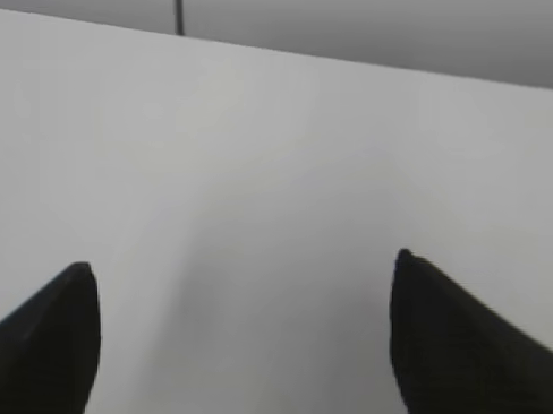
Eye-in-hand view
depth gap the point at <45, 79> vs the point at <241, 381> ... 70mm.
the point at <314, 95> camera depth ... 278mm.
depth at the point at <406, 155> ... 261mm.
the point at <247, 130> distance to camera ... 263mm.
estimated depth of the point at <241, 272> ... 224mm.
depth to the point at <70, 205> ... 234mm.
